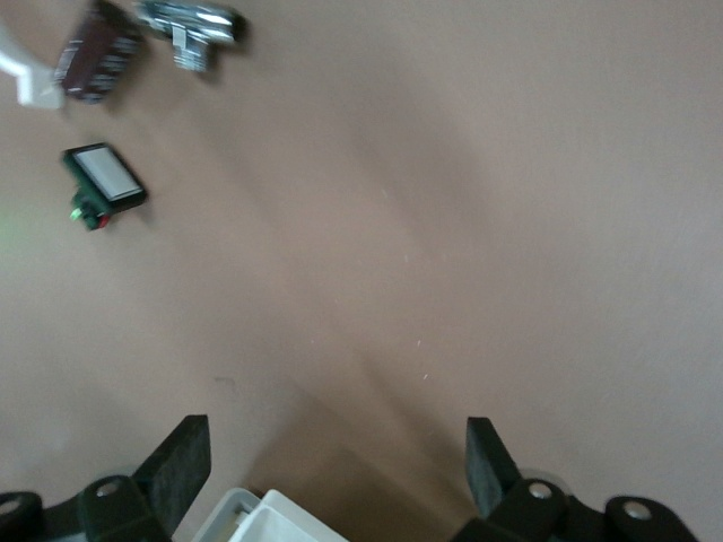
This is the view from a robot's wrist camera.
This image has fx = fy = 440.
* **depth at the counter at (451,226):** 26 cm.
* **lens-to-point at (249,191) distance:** 30 cm.
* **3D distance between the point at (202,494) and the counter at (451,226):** 38 cm.
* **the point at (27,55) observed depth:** 32 cm.
